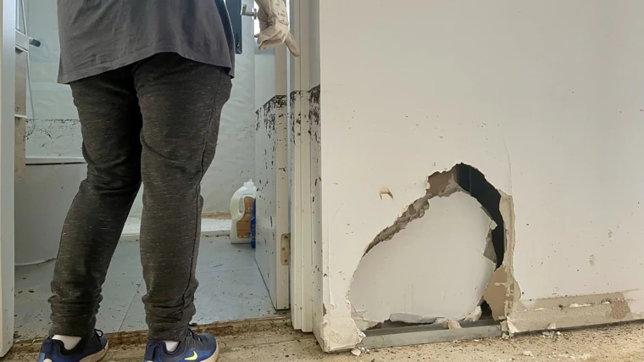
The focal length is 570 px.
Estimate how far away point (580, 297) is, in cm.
167.5
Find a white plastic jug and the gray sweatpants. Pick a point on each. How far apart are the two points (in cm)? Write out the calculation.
White plastic jug: at (242, 214), depth: about 283.4 cm
Gray sweatpants: at (171, 173), depth: about 129.4 cm
Gap in the image plane: about 18.8 cm
Depth gap = 283.4 - 129.4 = 154.0 cm
Total distance = sqrt(gap in the image plane^2 + depth gap^2) = sqrt(18.8^2 + 154.0^2) = 155.1 cm
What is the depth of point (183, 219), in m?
1.31
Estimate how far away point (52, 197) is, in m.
2.42
